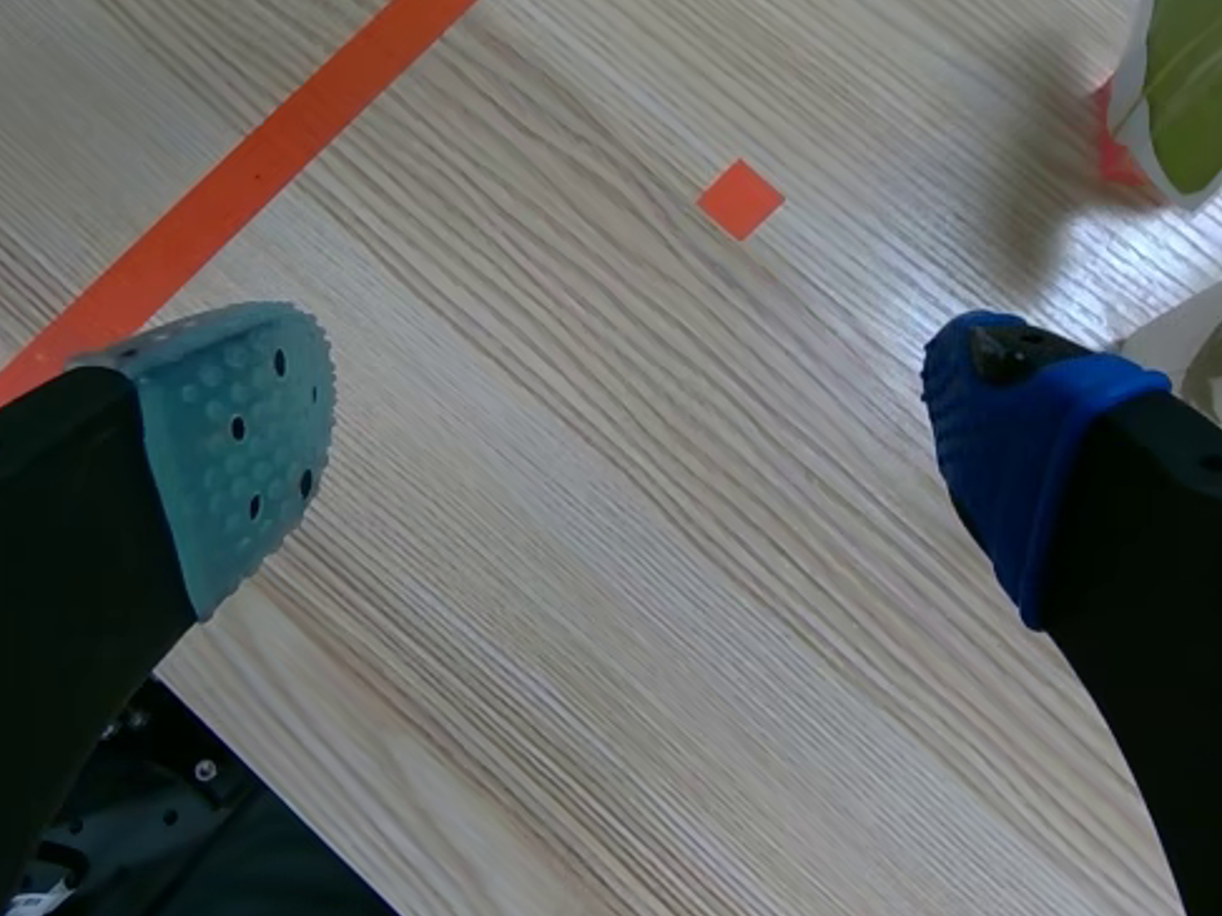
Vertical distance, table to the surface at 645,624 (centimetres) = 0.0
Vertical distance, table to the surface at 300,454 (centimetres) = 17.1
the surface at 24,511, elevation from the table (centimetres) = 21.3
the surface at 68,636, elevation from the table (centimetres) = 20.4
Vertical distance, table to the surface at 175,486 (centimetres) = 19.3
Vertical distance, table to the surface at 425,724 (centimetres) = 0.0
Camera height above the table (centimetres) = 29.3
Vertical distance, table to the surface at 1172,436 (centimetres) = 20.7
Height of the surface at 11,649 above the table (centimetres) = 21.1
